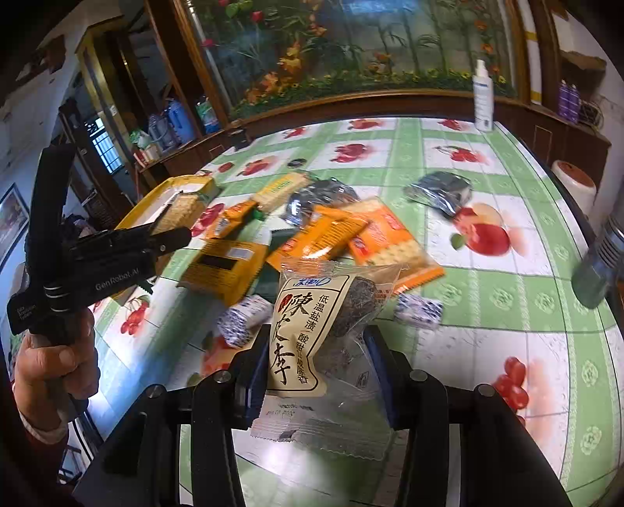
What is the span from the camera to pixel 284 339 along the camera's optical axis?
97mm

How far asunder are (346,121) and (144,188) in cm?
230.8

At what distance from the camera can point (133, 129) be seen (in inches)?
53.62

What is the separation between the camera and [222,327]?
0.19 metres

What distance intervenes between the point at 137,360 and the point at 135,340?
34 millimetres

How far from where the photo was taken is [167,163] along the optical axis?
57.00 inches

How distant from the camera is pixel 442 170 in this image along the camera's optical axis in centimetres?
29.7

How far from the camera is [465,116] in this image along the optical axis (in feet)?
2.81

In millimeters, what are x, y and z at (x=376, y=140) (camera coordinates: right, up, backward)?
(115, 255, -421)

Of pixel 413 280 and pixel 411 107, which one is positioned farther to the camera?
pixel 411 107

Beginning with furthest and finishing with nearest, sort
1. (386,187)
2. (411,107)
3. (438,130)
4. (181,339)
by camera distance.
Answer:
(411,107) → (438,130) → (386,187) → (181,339)

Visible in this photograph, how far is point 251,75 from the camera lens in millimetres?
1056

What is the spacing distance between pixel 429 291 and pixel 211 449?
0.18 metres

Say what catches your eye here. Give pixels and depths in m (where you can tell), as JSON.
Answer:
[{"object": "green-and-white fruit-print cloth", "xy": [468, 320], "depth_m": 0.155}, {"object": "cream label", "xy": [312, 332], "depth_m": 0.100}, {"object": "white spray bottle", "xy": [483, 98], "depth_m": 0.321}, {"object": "metal-topped container", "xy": [601, 265]}]

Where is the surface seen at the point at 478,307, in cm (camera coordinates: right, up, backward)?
(12.6, -3.1, -15.8)

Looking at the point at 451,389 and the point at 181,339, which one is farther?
the point at 181,339

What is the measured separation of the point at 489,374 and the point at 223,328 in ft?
0.70

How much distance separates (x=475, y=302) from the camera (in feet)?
0.53
